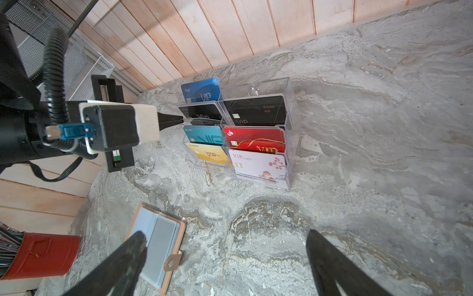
Align with the dark red card at (260, 139): left or right? right
Does the black Vip card at (261, 110) sit on the left-hand side of the gripper in this picture? Reply YES or NO. NO.
How far is the blue VIP card at (202, 90) laterally from where the fingertips are? [centimeters] Use signs: + is left. 3.3
